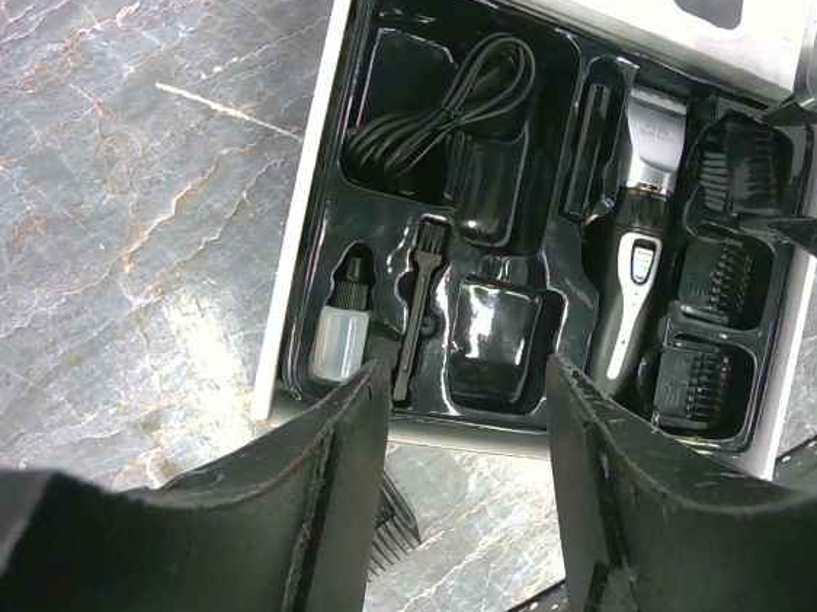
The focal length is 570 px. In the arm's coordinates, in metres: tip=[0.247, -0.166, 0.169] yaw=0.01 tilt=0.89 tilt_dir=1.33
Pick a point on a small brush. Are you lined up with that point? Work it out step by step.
Small brush: at (428, 255)
Going straight down, the gripper lands at: (398, 332)
Error right in the image ≈ 0.013 m
Error up in the image ≈ 0.034 m
Image right, in the arm's axes = (cos(yaw), sin(yaw)) = (cos(0.01), sin(0.01)) = (1.000, 0.010)
Image up, in the arm's axes = (-sin(yaw), cos(yaw)) = (-0.010, 1.000)
Move = error right × image right + error up × image up = 0.013 × (1.000, 0.010) + 0.034 × (-0.010, 1.000) = (0.013, 0.034) m
Target = tip + move = (0.247, -0.166) + (0.013, 0.034) = (0.260, -0.132) m
Distance to move = √(0.013² + 0.034²) = 0.036 m
Lined up (within 0.02 m)? 0.036 ≥ 0.02, so no
